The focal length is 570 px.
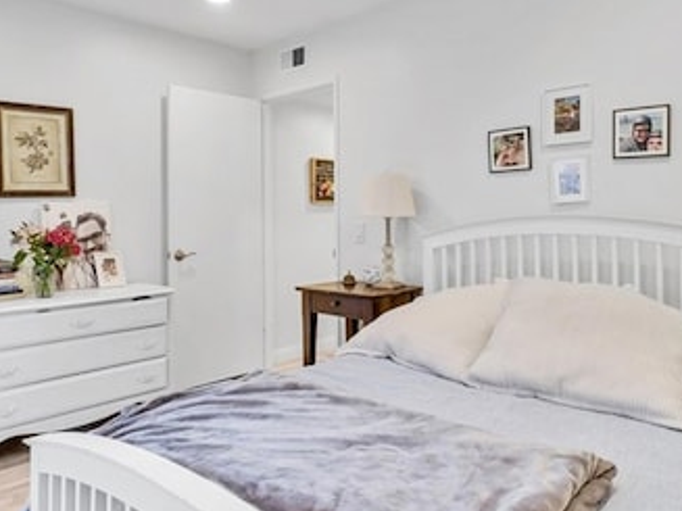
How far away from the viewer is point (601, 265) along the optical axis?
2.55 metres

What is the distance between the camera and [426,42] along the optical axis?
3.17 m

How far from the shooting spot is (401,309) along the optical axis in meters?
2.50

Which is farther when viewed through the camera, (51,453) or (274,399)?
(274,399)

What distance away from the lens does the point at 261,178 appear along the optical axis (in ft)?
13.9

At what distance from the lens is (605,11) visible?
8.23 feet

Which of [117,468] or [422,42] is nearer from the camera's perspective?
[117,468]

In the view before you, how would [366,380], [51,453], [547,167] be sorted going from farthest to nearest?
[547,167]
[366,380]
[51,453]

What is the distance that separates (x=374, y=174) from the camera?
3431mm

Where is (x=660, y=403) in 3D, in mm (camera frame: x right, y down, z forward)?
(911, 417, 1730)

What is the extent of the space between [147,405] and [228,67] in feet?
9.93

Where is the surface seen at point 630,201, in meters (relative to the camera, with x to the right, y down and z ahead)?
(1.23, -0.24, 2.49)

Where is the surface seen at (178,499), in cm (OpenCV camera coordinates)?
(-28, 42, 101)

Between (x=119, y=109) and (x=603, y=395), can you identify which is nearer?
(x=603, y=395)

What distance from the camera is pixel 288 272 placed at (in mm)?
4669

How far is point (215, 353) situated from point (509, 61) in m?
2.65

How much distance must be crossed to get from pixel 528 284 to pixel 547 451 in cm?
104

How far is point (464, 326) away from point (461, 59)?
1542 millimetres

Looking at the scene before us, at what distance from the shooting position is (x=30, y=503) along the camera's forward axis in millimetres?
1501

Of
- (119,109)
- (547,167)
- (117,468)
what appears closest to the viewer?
(117,468)

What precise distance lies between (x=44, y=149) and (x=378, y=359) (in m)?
2.26

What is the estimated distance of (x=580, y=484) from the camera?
4.12ft

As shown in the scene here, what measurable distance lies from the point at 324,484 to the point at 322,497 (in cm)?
5
